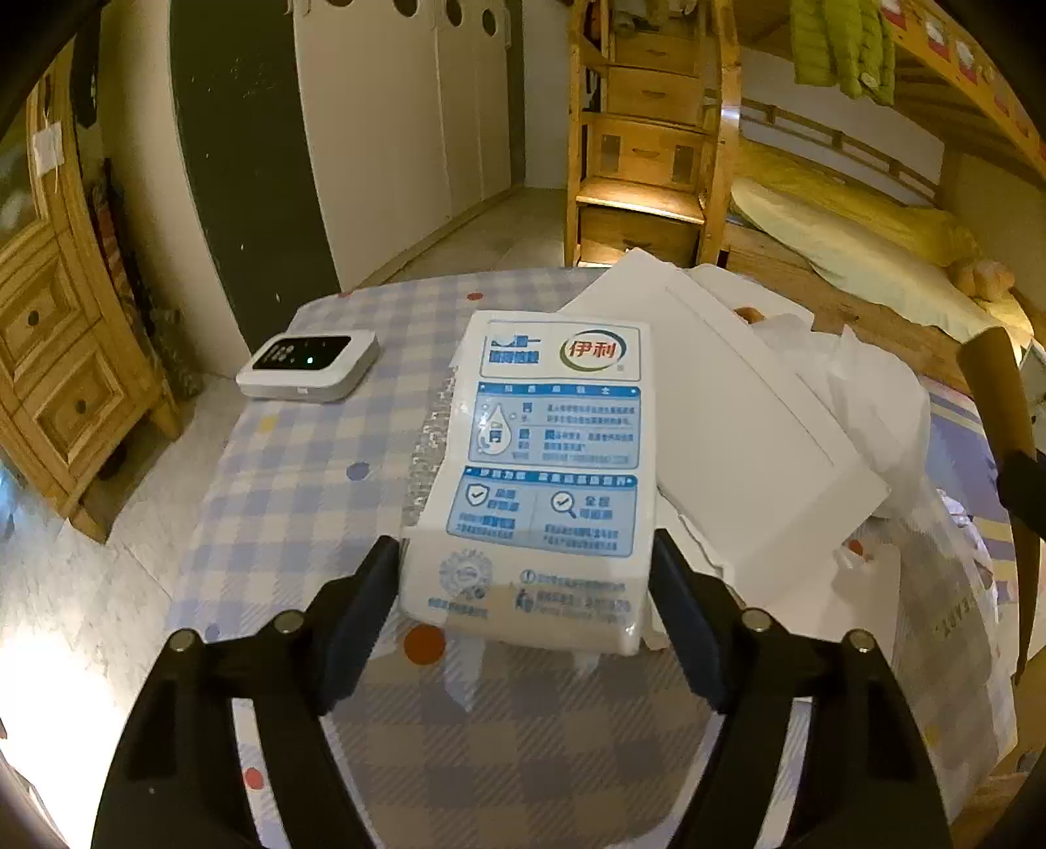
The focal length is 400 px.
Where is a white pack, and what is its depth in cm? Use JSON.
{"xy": [528, 546], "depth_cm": 10.6}
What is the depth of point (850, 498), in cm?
11.1
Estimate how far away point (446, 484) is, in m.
0.12
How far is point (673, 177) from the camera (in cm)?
117.5
